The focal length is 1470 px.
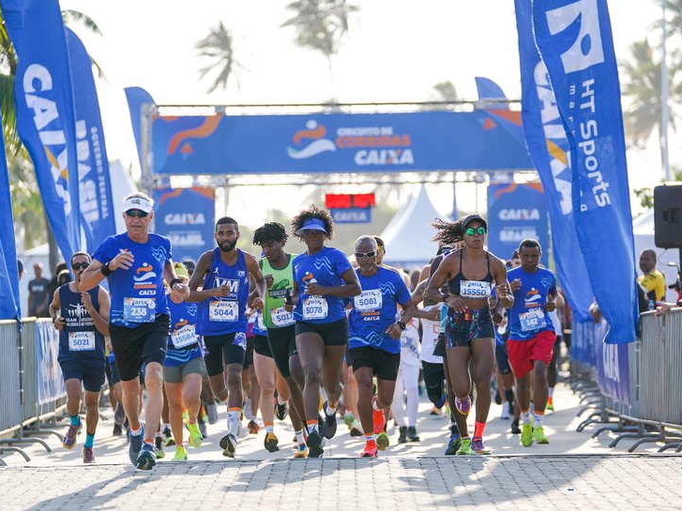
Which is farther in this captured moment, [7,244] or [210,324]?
[7,244]

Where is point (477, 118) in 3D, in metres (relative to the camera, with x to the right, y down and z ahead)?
(2.77, -2.79, 29.99)

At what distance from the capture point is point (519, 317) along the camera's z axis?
14.5 m

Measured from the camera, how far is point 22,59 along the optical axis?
17111 mm

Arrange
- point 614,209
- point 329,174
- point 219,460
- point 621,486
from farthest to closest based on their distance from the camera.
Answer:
point 329,174 → point 614,209 → point 219,460 → point 621,486

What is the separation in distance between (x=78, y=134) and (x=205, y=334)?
8657 millimetres

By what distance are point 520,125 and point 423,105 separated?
201 centimetres

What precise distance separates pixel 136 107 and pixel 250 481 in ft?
69.7

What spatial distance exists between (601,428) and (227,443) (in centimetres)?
527

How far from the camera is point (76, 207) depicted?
61.0 feet

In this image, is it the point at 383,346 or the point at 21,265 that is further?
the point at 21,265

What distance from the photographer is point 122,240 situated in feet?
34.7

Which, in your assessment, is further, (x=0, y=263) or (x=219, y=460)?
(x=0, y=263)

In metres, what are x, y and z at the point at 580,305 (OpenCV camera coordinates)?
(3.06, 0.64, 18.85)

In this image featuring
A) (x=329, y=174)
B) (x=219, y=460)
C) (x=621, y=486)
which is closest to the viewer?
(x=621, y=486)

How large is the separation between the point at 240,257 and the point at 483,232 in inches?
80.1

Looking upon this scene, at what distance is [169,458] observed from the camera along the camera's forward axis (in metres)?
13.2

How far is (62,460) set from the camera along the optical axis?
13.7 m

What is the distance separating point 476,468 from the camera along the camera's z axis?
10.4m

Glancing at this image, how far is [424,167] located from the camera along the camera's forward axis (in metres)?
30.1

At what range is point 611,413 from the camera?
16.7 m

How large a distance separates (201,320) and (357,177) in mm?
18578

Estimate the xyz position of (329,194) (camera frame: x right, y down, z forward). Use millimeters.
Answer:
(-250, -1355, 32749)
